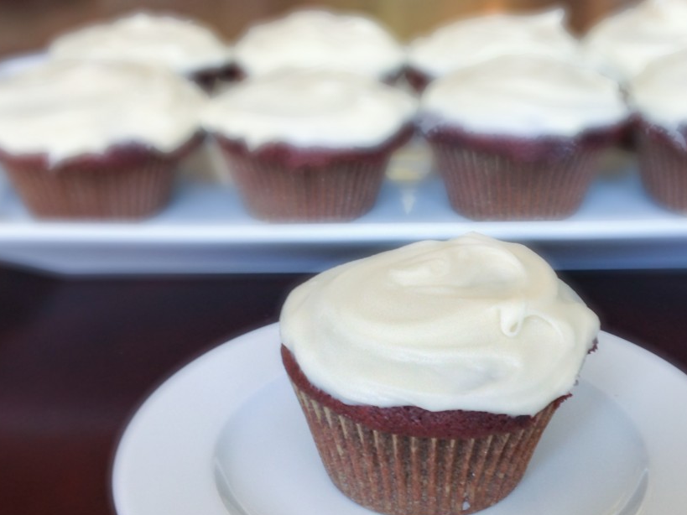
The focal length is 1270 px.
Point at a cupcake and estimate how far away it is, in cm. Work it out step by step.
Position in the image: (433, 370)
Opposite edges: (311, 432), (577, 298)
Size in the image = √((577 - 311)² + (432 - 298)²) = 298 px
Physical size ≈ 7.2 cm
Distance = focal length × physical size / size in the image = 1270 × 7.2 / 298 = 30.7 cm
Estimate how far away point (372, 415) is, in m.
0.30
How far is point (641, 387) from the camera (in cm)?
34.0
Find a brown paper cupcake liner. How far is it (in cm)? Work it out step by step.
Position in the image: (420, 463)
Opposite edges: (320, 455), (523, 470)
Size in the image = √((523 - 320)² + (470 - 455)²) = 204 px
Physical size ≈ 5.1 cm
Distance = focal length × physical size / size in the image = 1270 × 5.1 / 204 = 31.8 cm
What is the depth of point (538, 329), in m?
0.30
